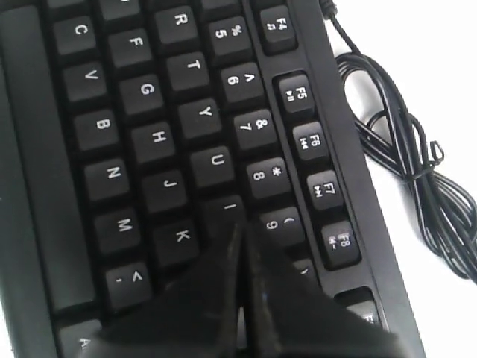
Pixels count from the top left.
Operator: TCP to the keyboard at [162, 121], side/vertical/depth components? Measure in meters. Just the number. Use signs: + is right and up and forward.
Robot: (-0.029, 0.040, 0.035)
